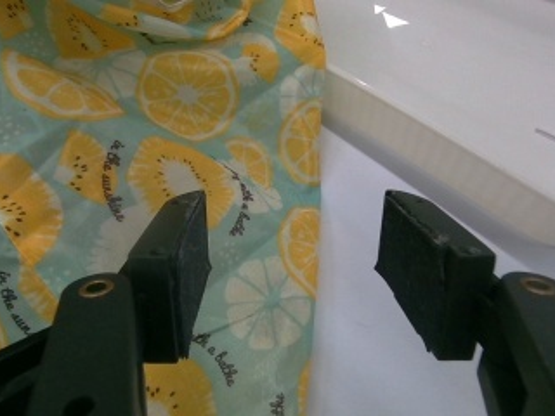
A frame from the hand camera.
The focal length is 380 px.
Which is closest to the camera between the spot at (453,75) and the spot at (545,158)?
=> The spot at (545,158)
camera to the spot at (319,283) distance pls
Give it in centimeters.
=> 19.6 centimetres
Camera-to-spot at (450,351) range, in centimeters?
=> 7.6 centimetres
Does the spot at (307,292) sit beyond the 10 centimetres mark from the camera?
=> Yes
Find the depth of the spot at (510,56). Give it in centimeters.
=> 26.4 centimetres
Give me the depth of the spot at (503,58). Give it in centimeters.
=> 26.4 centimetres
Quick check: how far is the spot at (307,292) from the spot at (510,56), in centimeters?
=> 22.4 centimetres
